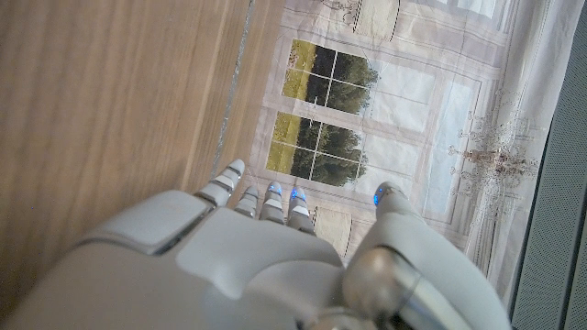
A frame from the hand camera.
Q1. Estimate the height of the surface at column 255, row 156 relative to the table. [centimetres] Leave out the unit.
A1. 1.7

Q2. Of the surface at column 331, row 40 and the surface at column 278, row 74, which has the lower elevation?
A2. surface at column 278, row 74

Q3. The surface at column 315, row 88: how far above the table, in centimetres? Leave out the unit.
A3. 13.3

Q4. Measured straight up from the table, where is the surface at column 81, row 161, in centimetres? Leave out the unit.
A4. 0.0

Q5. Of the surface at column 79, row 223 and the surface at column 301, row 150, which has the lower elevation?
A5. surface at column 79, row 223

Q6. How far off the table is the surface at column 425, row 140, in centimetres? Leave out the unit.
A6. 47.3

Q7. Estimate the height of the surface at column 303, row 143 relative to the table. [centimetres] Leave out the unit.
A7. 13.6

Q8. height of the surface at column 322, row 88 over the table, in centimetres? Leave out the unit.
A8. 15.2

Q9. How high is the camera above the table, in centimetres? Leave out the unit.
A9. 10.1

